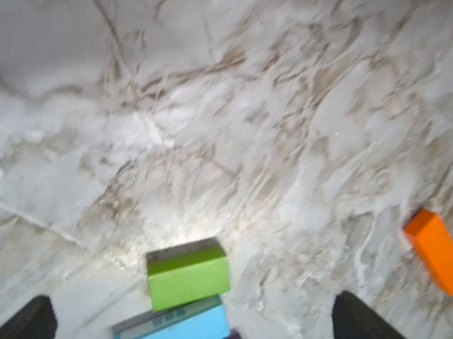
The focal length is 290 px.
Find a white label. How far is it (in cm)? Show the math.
Pixel: (188, 310)
Endpoints: (120, 338), (215, 299)
Span in the image = √((215 - 120)² + (338 - 299)²) = 103 px
Physical span ≈ 7.6 cm
Depth = focal length × physical span / span in the image = 290 × 7.6 / 103 = 21.4 cm
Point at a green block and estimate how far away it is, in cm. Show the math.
Pixel: (188, 278)
Endpoints: (149, 288), (228, 269)
Span in the image = √((228 - 149)² + (288 - 269)²) = 81 px
Physical span ≈ 5.9 cm
Depth = focal length × physical span / span in the image = 290 × 5.9 / 81 = 21.1 cm
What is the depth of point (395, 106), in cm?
25.2
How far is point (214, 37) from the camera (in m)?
0.205
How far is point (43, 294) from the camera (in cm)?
20.7
